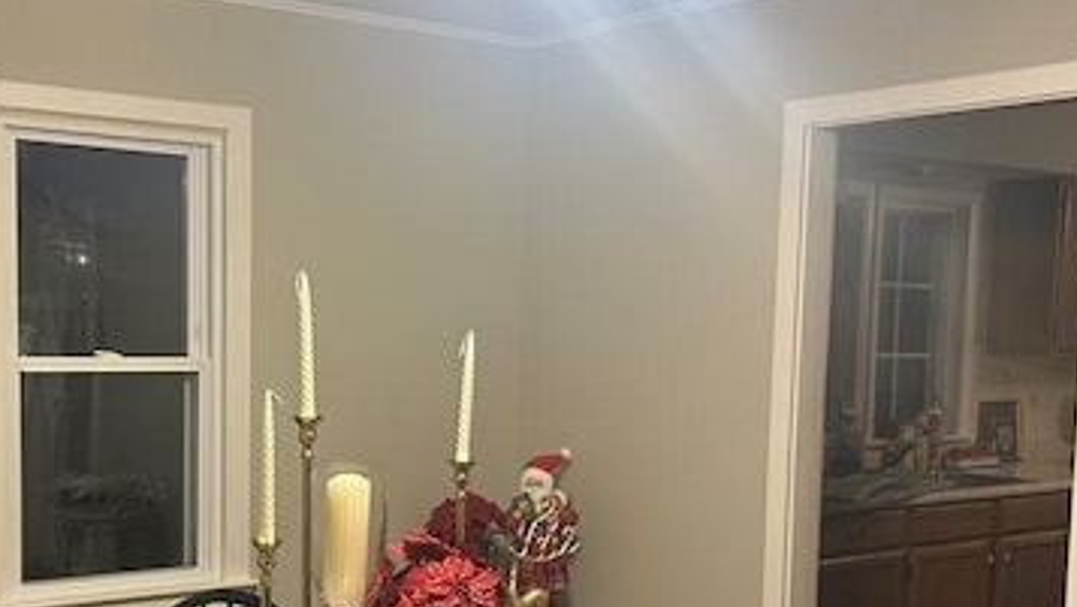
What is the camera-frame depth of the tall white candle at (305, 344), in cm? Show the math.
Edges: (304, 269), (308, 420)
Physical size parallel to the image plane ≈ 23.4 cm
Size in the image = √((308 - 304)² + (420 - 269)²) = 151 px
Focal length ≈ 1440 px
Distance = focal length × physical size / size in the image = 1440 × 23.4 / 151 = 223.2 cm
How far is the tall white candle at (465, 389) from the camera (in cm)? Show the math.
Edges: (471, 329), (461, 464)
Physical size parallel to the image plane ≈ 23.0 cm
Size in the image = √((471 - 461)² + (464 - 329)²) = 135 px
Distance = focal length × physical size / size in the image = 1440 × 23.0 / 135 = 245.3 cm
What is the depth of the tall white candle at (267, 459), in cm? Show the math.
Edges: (267, 389), (266, 548)
Physical size parallel to the image plane ≈ 25.0 cm
Size in the image = √((267 - 266)² + (548 - 389)²) = 159 px
Distance = focal length × physical size / size in the image = 1440 × 25.0 / 159 = 226.4 cm
